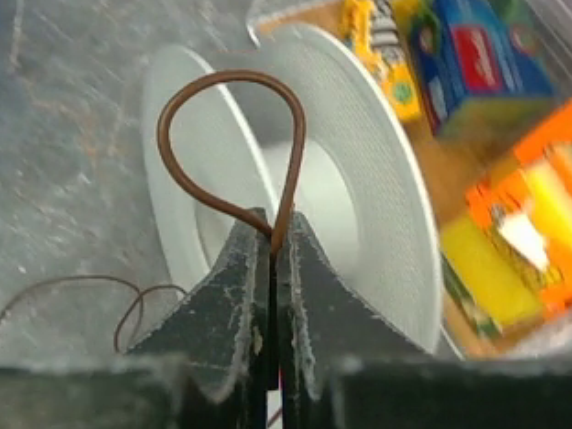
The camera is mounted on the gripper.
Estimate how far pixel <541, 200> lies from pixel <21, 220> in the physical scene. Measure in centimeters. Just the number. 30.5
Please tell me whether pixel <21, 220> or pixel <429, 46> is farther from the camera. pixel <429, 46>
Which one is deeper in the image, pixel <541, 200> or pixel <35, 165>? pixel <35, 165>
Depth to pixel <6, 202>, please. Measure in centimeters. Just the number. 44.0
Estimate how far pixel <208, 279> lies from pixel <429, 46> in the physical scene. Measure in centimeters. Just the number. 45.2
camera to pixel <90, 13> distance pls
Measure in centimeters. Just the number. 50.6
